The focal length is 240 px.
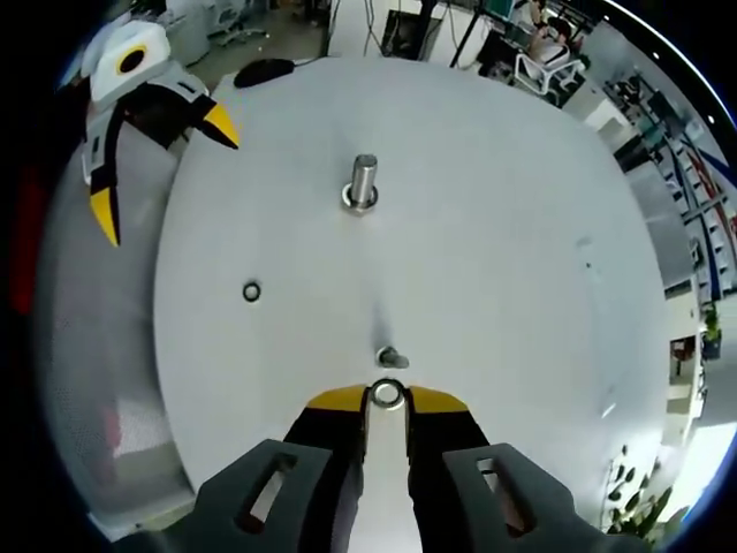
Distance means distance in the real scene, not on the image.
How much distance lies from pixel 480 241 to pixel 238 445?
0.324m

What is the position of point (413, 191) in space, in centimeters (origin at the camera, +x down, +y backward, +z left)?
(-9.8, -25.3, -3.9)

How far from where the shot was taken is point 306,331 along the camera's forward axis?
0.658ft

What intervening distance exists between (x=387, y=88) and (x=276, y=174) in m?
0.241

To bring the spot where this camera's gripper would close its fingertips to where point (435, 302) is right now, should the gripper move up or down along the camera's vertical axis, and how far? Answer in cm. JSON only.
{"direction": "up", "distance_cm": 4.2}

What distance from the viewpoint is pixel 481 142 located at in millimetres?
300

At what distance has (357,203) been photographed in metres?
0.221

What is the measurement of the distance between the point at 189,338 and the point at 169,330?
29 millimetres

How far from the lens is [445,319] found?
222 mm

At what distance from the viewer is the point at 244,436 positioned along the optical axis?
16.6 cm

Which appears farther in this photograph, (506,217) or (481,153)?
(481,153)

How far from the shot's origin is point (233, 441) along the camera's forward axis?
0.530 ft

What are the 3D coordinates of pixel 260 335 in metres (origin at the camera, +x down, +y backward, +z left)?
(0.047, -0.193, 0.102)

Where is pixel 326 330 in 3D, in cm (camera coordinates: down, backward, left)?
(4.2, -20.3, 4.4)

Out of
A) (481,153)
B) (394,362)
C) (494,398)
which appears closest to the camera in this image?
(394,362)

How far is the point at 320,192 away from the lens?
0.236m

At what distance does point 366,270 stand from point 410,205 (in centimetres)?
8.6

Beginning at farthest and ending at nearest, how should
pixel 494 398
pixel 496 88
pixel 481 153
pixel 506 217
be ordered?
pixel 496 88, pixel 481 153, pixel 506 217, pixel 494 398

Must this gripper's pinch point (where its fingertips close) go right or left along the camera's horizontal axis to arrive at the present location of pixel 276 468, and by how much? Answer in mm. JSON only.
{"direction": "left", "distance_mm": 33}

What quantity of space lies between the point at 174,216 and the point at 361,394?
0.928 ft

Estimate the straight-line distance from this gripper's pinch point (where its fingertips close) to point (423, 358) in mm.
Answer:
92

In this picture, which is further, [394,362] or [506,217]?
[506,217]

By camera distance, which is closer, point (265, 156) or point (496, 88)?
point (265, 156)

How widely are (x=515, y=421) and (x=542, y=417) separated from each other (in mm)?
49

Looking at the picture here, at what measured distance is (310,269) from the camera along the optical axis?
21.5 centimetres

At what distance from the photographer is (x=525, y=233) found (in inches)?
10.54

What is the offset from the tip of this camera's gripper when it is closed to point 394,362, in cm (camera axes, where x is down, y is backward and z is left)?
(-0.8, -3.1, -0.7)
